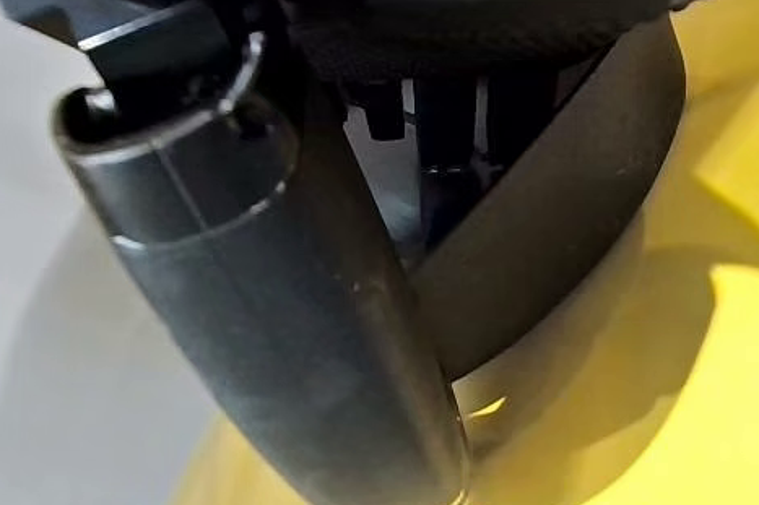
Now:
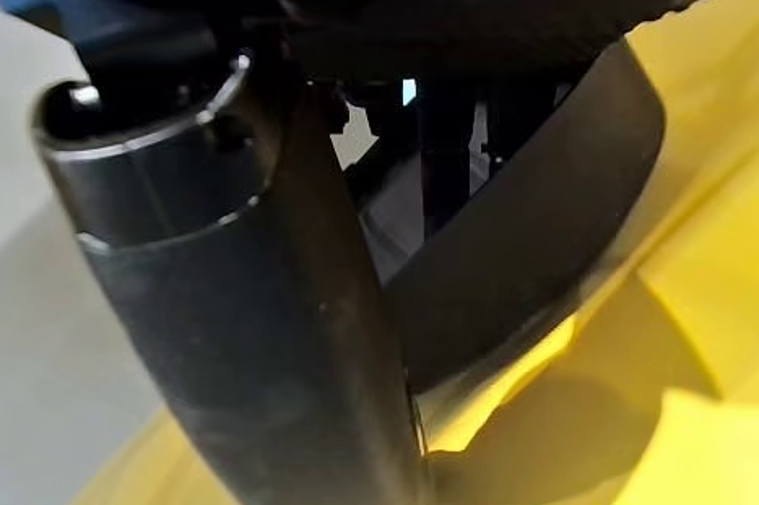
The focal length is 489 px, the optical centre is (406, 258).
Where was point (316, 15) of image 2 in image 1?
on the gripper
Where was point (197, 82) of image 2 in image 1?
on the gripper
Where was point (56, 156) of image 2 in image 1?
on the gripper
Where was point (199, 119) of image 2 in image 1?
on the gripper
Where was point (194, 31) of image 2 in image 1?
on the gripper
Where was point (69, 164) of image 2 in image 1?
on the gripper
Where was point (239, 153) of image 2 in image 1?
on the gripper
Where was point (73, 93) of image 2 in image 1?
on the gripper
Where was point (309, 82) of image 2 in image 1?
on the gripper
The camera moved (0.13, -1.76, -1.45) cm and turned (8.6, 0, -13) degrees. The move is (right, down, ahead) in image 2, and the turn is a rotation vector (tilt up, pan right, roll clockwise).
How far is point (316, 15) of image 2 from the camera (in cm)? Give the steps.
Same point in image 1: it moves with the camera, so can't triangulate
Estimated depth ≈ 5.1 cm
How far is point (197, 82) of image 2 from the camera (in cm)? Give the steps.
Same point in image 1: it moves with the camera, so can't triangulate
Estimated depth ≈ 5.4 cm
